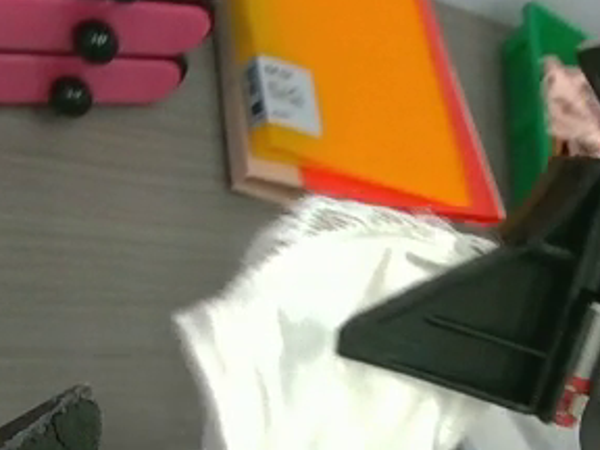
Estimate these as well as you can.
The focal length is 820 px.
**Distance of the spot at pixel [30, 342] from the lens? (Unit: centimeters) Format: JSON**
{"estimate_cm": 53.6}

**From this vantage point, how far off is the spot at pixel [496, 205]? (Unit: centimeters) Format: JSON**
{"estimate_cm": 81.9}

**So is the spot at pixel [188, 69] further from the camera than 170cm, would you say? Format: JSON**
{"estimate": false}

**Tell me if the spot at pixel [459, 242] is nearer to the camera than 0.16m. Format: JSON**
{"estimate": false}

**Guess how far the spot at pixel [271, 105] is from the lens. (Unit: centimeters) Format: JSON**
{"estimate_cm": 67.7}

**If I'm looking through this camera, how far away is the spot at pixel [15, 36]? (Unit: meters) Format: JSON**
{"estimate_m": 0.549}

